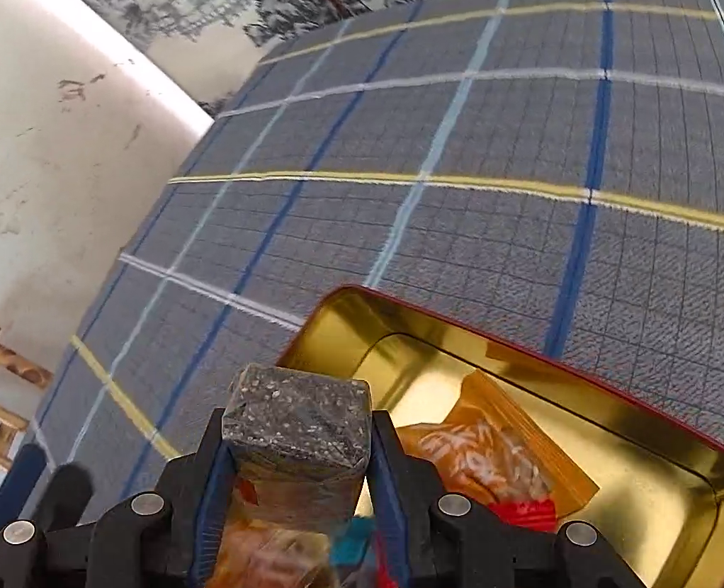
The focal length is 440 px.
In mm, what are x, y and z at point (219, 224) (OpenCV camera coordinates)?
(-120, -60, 353)

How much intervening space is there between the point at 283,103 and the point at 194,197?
0.136 metres

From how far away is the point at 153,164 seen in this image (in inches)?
37.04

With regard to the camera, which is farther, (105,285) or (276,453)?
(105,285)

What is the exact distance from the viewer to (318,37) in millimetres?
488

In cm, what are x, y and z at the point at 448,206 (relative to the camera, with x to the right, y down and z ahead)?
(4.9, -4.9, 23.8)

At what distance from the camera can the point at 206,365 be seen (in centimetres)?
26.9

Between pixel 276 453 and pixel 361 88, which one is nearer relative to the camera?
pixel 276 453

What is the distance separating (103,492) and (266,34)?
72.7 centimetres

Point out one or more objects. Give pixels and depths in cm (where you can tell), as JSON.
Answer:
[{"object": "plaid tablecloth", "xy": [509, 112], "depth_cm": 25.2}, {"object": "red tin", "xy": [672, 423]}, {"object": "orange packet", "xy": [495, 445], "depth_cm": 13.1}, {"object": "dark speckled bar", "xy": [297, 416], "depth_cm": 10.3}]

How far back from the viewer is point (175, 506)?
0.070 m

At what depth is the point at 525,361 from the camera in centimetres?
12.8

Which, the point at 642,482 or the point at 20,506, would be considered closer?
the point at 642,482

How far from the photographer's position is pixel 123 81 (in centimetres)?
82.7

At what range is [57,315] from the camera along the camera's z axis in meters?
0.823

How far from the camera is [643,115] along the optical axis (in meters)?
0.199

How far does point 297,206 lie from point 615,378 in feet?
0.778

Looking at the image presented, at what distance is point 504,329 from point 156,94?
1033mm
